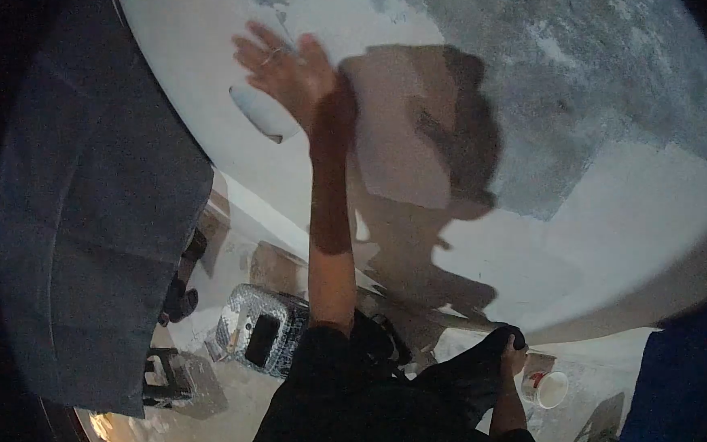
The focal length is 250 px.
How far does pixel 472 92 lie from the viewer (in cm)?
15.9

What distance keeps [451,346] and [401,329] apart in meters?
0.253

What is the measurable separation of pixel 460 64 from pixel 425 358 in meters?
1.126

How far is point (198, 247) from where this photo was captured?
136.8 cm

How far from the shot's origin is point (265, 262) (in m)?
1.281

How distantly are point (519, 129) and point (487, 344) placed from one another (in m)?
0.682

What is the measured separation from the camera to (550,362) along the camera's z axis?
811 mm

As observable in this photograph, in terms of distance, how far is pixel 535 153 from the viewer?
0.170 m

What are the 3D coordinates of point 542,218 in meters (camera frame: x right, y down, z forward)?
(0.213, -0.004, 0.223)

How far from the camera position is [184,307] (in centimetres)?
123.0

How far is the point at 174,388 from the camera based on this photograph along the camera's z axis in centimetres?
91.2

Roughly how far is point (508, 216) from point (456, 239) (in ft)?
0.362

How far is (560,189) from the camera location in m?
0.179

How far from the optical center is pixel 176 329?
1162mm

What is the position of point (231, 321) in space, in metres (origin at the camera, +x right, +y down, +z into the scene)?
(-0.426, 0.340, 0.734)

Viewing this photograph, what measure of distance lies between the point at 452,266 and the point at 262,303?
0.617 metres

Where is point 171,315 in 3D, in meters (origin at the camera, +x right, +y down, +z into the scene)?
(-1.190, 0.585, 1.195)
